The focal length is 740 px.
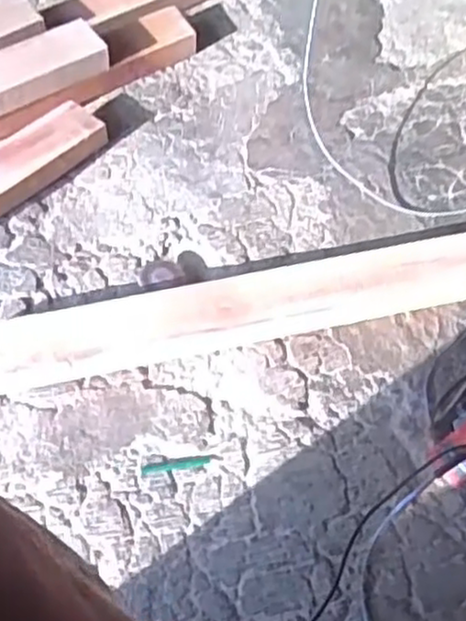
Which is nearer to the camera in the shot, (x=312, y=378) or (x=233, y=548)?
(x=233, y=548)

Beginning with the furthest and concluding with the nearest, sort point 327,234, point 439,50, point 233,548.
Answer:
point 439,50, point 327,234, point 233,548

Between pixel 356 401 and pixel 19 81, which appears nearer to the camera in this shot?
pixel 356 401

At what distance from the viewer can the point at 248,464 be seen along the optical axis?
1.284 m

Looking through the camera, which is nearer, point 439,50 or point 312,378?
point 312,378

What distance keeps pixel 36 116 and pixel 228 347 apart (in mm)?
702

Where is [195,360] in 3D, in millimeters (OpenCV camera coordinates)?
(-71, 94, 1382)

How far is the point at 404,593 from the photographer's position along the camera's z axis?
3.860 feet

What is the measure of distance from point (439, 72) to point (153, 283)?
3.070ft

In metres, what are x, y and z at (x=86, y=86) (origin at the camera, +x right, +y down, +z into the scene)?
(-0.336, -0.509, 1.701)

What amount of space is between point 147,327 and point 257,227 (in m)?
0.364

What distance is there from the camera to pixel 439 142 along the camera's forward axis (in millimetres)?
1739

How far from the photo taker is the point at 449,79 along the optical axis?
6.121 ft

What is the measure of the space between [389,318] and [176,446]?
1.580 ft

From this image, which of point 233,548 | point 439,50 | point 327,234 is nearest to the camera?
point 233,548

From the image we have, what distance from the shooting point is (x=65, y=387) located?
4.348ft

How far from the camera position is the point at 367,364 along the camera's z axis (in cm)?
140.3

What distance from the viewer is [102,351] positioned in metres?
1.348

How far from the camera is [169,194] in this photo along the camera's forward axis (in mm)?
1619

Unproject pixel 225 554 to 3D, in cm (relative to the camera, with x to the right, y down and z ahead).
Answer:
(-1.3, 40.3, 119.5)

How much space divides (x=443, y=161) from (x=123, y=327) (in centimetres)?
83.5

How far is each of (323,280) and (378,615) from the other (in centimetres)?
61.1

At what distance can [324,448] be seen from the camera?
1.297 metres
